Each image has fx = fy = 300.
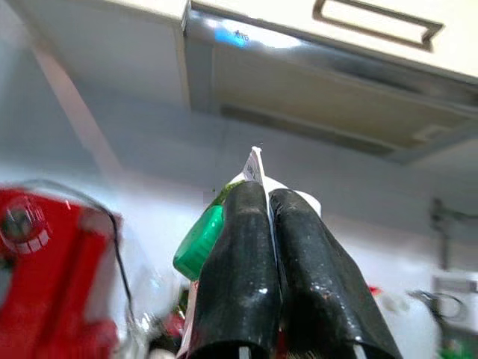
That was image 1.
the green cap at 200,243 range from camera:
10 centimetres.
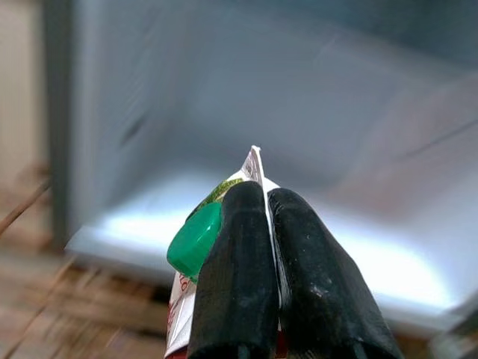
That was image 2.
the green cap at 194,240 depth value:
10 centimetres.
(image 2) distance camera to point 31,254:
26 centimetres.
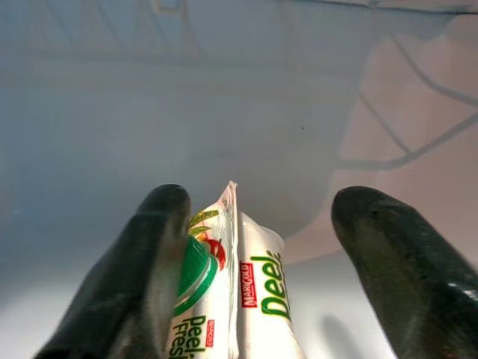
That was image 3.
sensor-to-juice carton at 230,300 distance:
9 centimetres.
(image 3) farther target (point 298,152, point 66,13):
Point 298,152.
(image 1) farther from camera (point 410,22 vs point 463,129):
Point 463,129.
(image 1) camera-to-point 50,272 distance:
44 centimetres.
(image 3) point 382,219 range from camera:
7 centimetres.
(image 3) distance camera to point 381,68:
21 centimetres.
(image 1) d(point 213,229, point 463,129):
65 centimetres.
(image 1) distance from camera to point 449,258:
73 centimetres.
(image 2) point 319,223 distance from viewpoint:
7 centimetres.
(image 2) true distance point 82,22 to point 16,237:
19 centimetres.
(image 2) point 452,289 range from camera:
29 centimetres.
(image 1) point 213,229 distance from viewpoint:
10 centimetres.
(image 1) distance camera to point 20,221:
44 centimetres.
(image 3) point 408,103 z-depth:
22 centimetres.
